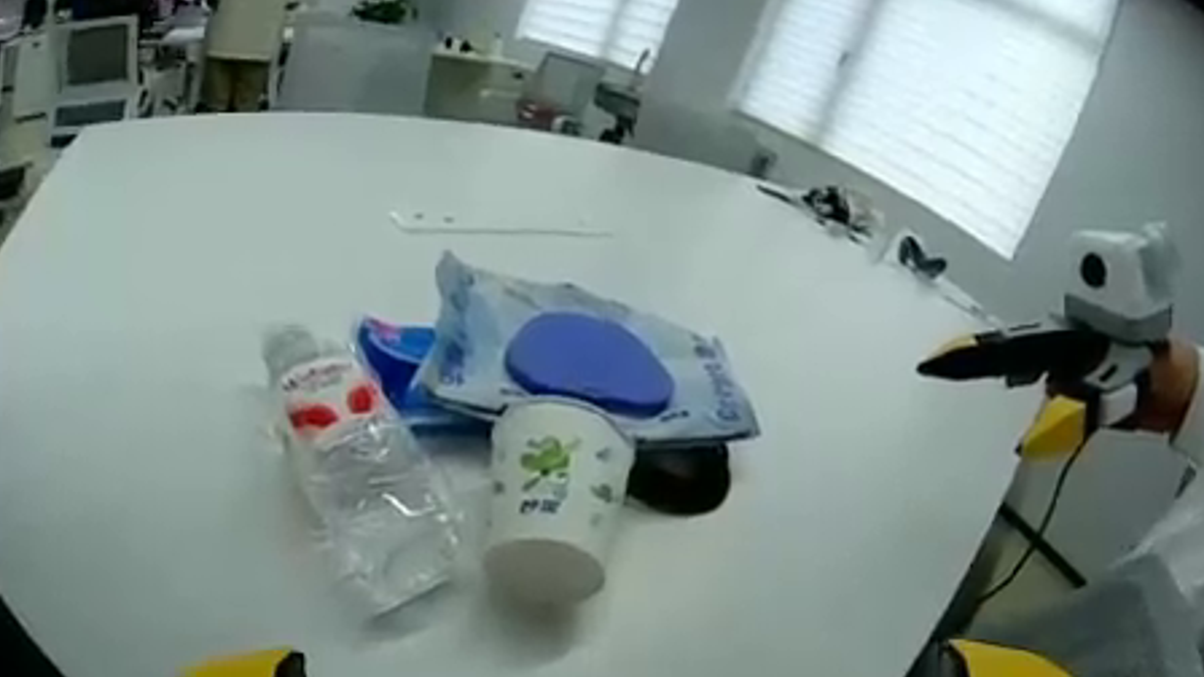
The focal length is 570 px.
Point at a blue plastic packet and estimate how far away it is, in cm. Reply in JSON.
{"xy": [581, 358], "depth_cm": 35.4}
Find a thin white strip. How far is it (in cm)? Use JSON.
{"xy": [498, 218], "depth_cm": 64.2}
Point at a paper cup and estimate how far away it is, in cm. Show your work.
Pixel: (549, 498)
Opposite edges: (492, 501), (618, 512)
Size in pixels = sqrt((618 - 492)^2 + (512 - 501)^2) = 126 px
Actual size ≈ 5.6 cm
Distance from the camera = focal length * actual size / size in pixels = 570 * 5.6 / 126 = 25.3 cm
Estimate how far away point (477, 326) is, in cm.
33.5
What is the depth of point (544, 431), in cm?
26.2
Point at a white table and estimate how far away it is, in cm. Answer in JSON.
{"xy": [146, 307], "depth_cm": 30.3}
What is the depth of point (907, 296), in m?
1.137
